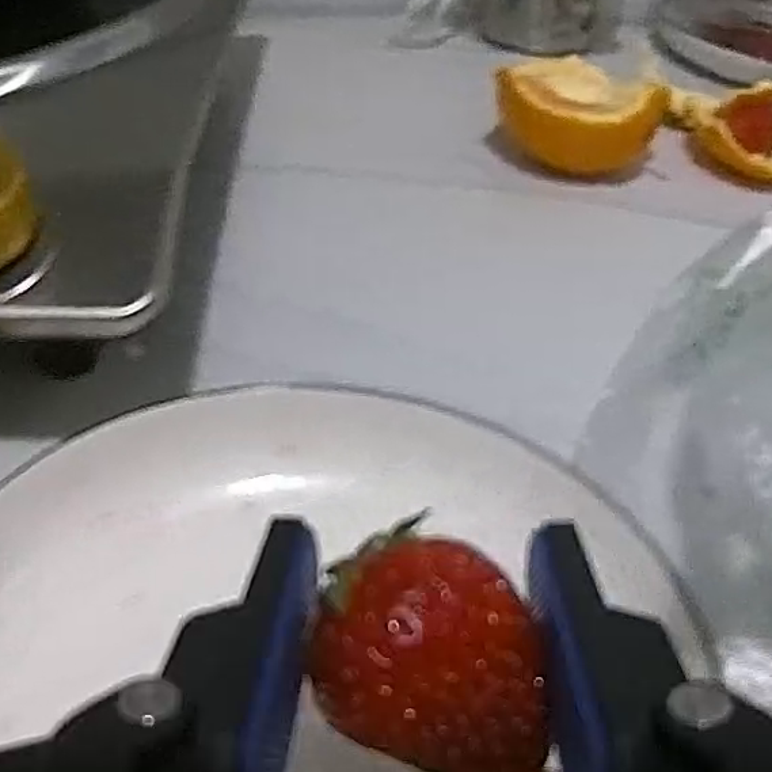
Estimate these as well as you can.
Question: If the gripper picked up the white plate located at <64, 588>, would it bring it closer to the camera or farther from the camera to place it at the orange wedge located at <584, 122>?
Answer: farther

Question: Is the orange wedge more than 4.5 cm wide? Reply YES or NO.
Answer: YES

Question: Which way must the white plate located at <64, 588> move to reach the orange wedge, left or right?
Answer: right

